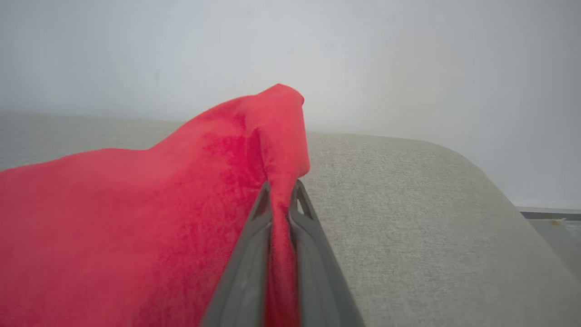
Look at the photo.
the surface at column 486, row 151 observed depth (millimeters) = 468
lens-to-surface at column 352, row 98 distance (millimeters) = 392
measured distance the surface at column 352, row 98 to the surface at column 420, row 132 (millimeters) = 160
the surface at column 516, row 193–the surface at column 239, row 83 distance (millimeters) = 714
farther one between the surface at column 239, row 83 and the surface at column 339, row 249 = surface at column 239, row 83
